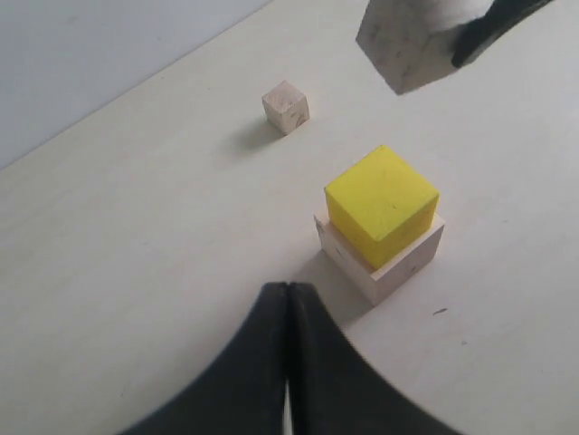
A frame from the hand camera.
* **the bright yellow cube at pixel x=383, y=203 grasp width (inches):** 3.0
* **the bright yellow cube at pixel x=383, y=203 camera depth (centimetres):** 32.2
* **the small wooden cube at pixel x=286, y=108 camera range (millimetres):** 513
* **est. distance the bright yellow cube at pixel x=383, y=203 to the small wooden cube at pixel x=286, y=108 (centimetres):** 23.1
